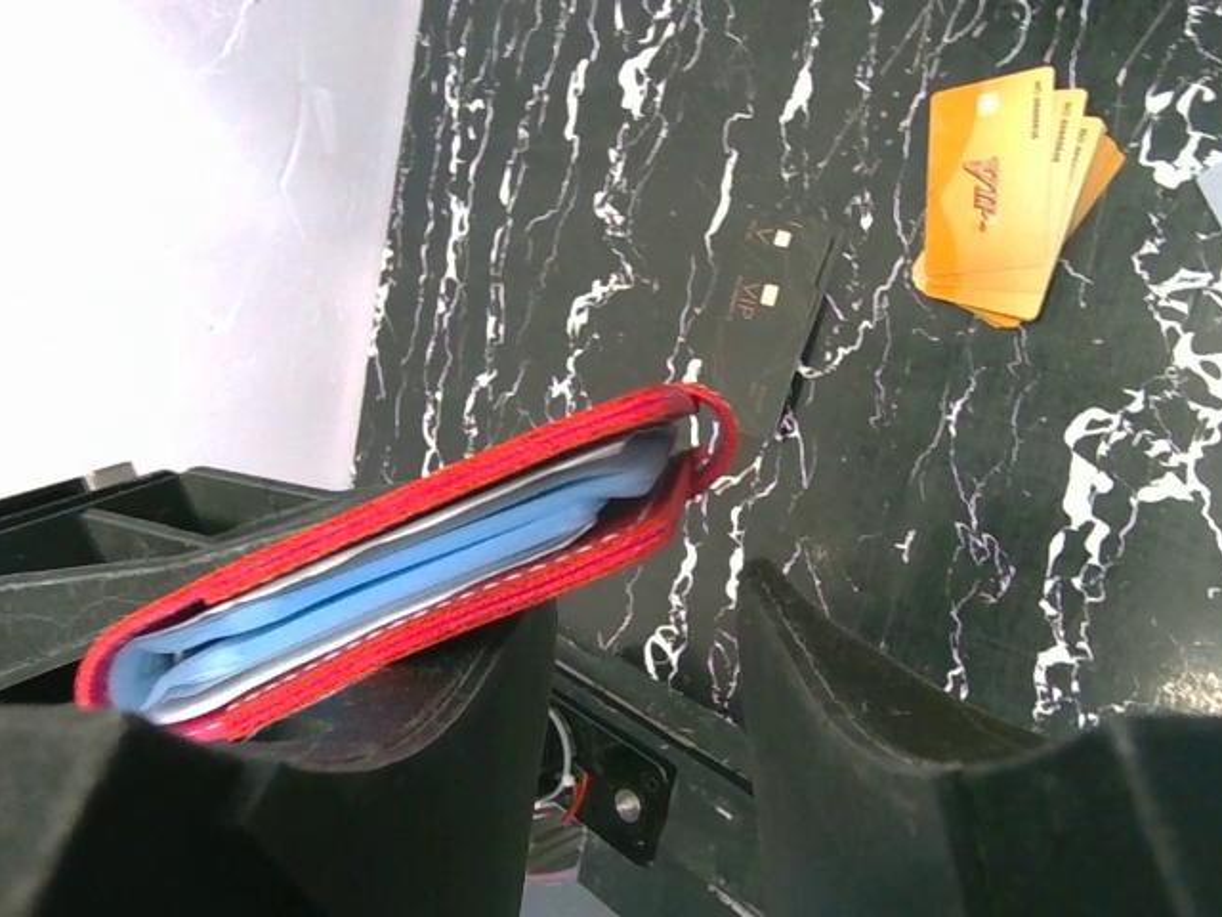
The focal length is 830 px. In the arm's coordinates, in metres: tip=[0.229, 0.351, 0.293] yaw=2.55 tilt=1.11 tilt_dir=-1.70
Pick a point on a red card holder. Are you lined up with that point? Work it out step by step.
Red card holder: pixel (638, 526)
Where the gripper would land if lowered vertically: (643, 572)
Gap right in the image ≈ 0.031 m
Gap up in the image ≈ 0.009 m
Image right, in the arm's axes = (cos(yaw), sin(yaw)) = (cos(2.55), sin(2.55)) = (-0.830, 0.558)
Image up, in the arm's axes = (-sin(yaw), cos(yaw)) = (-0.558, -0.830)
Move = gap right × image right + gap up × image up = 0.031 × (-0.830, 0.558) + 0.009 × (-0.558, -0.830) = (-0.031, 0.010) m
Goal = tip + move = (0.229, 0.351) + (-0.031, 0.010) = (0.198, 0.361) m
Distance to move = √((-0.031)² + 0.010²) = 0.033 m
Lined up (within 0.02 m)? 0.033 ≥ 0.02, so no
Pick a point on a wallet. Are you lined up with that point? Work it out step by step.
Wallet: pixel (548, 511)
Where the gripper would land if lowered vertically: (643, 572)
Gap right in the image ≈ 0.027 m (measured in the arm's xy plane; from this camera angle, the point appears left of the landing spot)
Gap up in the image ≈ 0.011 m
Image right, in the arm's axes = (cos(yaw), sin(yaw)) = (cos(2.55), sin(2.55)) = (-0.830, 0.558)
Image up, in the arm's axes = (-sin(yaw), cos(yaw)) = (-0.558, -0.830)
Move = gap right × image right + gap up × image up = 0.027 × (-0.830, 0.558) + 0.011 × (-0.558, -0.830) = (-0.029, 0.006) m
Goal = tip + move = (0.229, 0.351) + (-0.029, 0.006) = (0.200, 0.357) m
Distance to move = √((-0.029)² + 0.006²) = 0.030 m
Lined up (within 0.02 m)? 0.030 ≥ 0.02, so no
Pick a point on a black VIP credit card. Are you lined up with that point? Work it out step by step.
Black VIP credit card: pixel (774, 258)
Where the gripper would land if lowered vertically: (643, 572)
Gap right in the image ≈ -0.143 m (measured in the arm's xy plane; from this camera angle, the point appears right of the landing spot)
Gap up in the image ≈ 0.148 m
Image right, in the arm's axes = (cos(yaw), sin(yaw)) = (cos(2.55), sin(2.55)) = (-0.830, 0.558)
Image up, in the arm's axes = (-sin(yaw), cos(yaw)) = (-0.558, -0.830)
Move = gap right × image right + gap up × image up = -0.143 × (-0.830, 0.558) + 0.148 × (-0.558, -0.830) = (0.036, -0.203) m
Goal = tip + move = (0.229, 0.351) + (0.036, -0.203) = (0.265, 0.148) m
Distance to move = √(0.036² + (-0.203)²) = 0.206 m
Lined up (within 0.02 m)? 0.206 ≥ 0.02, so no
